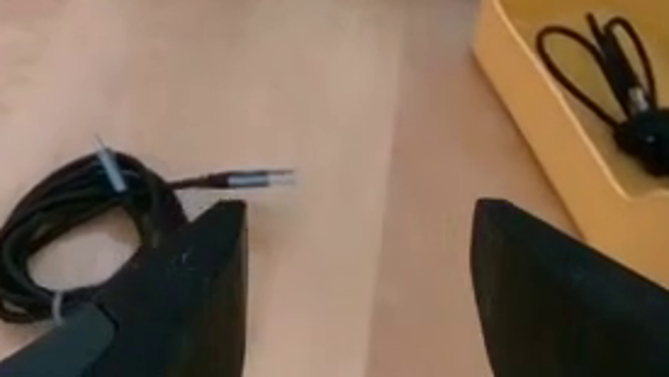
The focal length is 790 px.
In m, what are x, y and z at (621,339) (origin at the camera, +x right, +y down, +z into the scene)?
(0.024, 0.013, 0.070)

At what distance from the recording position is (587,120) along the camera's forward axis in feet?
1.439

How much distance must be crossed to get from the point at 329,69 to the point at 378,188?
79 millimetres

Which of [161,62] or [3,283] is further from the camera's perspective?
[161,62]

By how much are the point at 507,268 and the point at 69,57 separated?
352 millimetres

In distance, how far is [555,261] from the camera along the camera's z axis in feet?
0.285

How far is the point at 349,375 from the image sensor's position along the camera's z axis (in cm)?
33.4

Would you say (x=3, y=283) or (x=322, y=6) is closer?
(x=3, y=283)

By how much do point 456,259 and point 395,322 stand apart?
0.047 meters

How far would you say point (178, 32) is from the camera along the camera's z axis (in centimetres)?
42.2

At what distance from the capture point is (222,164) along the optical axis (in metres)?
0.380

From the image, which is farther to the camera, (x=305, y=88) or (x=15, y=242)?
(x=305, y=88)

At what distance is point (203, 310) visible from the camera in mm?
75

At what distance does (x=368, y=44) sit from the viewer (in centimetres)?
44.5

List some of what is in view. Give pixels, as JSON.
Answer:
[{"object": "coiled black cable", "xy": [81, 212]}]

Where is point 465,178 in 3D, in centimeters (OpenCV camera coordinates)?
(6.6, -0.6, 40.5)

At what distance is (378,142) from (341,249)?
0.068 metres

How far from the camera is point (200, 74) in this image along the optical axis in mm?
409
